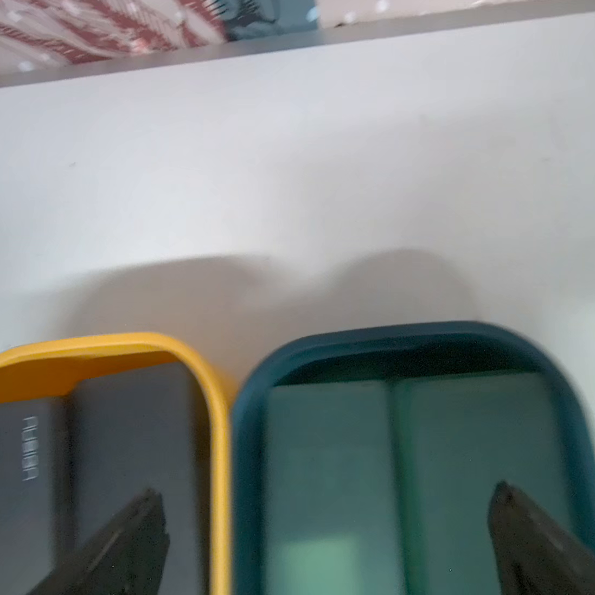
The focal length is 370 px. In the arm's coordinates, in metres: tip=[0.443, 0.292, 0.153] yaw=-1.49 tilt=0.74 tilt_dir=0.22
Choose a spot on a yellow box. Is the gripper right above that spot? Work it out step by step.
Yellow box: pixel (40, 370)
Spot straight below the gripper: (349, 460)
Offset right in the picture ≈ -0.176 m
Offset up in the picture ≈ 0.040 m
Picture right, in the arm's axes = (cos(yaw), sin(yaw)) = (cos(-1.49), sin(-1.49)) = (0.081, -0.997)
Picture up, in the arm's axes = (-sin(yaw), cos(yaw)) = (0.997, 0.081)
Move = offset right * picture right + offset up * picture up = -0.176 * (0.081, -0.997) + 0.040 * (0.997, 0.081) = (0.026, 0.179) m
New position = tip + move = (0.443, 0.292) + (0.026, 0.179) = (0.469, 0.471) m
Distance to move = sqrt(0.026^2 + 0.179^2) = 0.181 m
Lined up (within 0.02 m)? 0.181 >= 0.02, so no
